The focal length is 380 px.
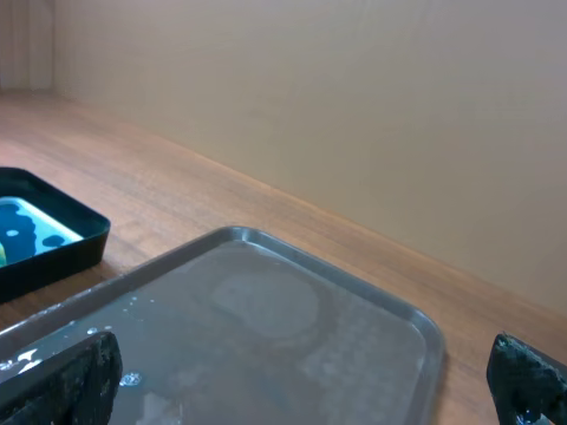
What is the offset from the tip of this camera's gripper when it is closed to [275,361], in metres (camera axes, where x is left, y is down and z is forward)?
(0.011, 0.098, 0.245)

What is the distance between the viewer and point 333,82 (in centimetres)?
61.3

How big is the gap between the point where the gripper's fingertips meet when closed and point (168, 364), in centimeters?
25.5

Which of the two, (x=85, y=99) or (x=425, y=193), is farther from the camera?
(x=85, y=99)

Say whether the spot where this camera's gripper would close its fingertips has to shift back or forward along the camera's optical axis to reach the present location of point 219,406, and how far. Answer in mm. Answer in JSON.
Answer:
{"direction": "forward", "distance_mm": 195}

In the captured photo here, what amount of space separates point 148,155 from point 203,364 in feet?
1.615

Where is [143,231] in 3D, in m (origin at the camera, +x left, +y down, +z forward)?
(0.172, 0.024, 0.484)

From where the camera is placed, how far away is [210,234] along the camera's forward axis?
1.584 ft

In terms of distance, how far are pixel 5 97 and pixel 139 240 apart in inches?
23.86

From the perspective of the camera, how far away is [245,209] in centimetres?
60.9

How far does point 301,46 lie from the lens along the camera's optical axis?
624 mm

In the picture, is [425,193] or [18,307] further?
[425,193]

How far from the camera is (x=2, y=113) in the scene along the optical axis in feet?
2.411

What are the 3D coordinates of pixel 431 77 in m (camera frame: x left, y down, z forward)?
(-0.214, -0.195, 0.539)

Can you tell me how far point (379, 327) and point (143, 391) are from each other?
0.798 ft

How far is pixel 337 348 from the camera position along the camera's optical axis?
37.1cm

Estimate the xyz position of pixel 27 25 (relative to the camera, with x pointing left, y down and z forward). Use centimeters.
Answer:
(55.8, -41.0, 86.2)

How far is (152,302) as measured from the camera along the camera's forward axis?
373mm

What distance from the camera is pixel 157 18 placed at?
75.6 centimetres

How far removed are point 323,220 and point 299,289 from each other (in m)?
0.216

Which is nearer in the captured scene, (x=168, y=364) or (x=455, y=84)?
(x=168, y=364)

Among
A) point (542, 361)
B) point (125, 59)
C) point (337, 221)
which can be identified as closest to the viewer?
point (542, 361)

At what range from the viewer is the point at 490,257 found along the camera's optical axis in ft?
1.856

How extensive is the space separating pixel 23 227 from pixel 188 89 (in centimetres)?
43.6

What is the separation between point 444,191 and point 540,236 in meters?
0.145

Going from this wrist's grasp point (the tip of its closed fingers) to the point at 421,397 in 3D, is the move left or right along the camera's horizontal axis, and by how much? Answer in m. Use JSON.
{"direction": "right", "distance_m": 0.119}

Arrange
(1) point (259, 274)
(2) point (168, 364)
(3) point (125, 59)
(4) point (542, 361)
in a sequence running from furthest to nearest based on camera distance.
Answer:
(3) point (125, 59) > (1) point (259, 274) > (2) point (168, 364) > (4) point (542, 361)
